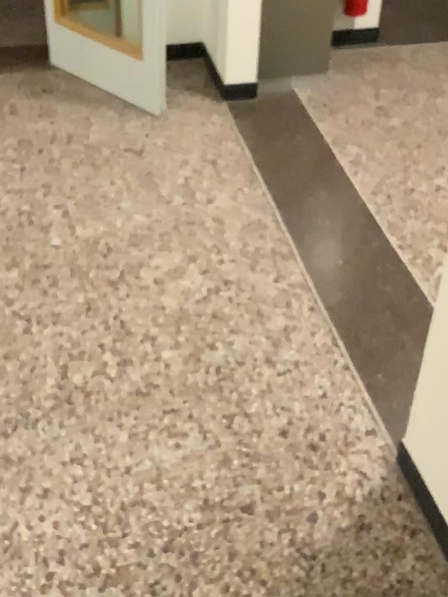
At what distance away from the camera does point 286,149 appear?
455 centimetres

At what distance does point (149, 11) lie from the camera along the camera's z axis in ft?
15.8

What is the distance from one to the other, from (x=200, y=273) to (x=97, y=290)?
1.38 ft

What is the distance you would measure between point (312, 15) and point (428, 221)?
1454 millimetres

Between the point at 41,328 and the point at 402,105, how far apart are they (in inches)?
102

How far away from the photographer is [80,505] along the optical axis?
2732mm

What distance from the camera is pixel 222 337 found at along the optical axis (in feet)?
11.1

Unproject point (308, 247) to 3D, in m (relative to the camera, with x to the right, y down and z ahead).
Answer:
(0.35, -0.21, 3.86)

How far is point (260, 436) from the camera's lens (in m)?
2.99

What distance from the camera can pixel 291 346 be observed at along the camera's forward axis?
3.35m

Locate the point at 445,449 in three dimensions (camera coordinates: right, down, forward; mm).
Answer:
(607, 415, 2558)

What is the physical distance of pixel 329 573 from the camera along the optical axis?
254cm

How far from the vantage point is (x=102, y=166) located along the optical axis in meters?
4.40

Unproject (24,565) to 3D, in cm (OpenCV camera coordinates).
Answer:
(-56, 75, 255)

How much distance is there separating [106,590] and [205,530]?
0.35 metres

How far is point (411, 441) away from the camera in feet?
9.23
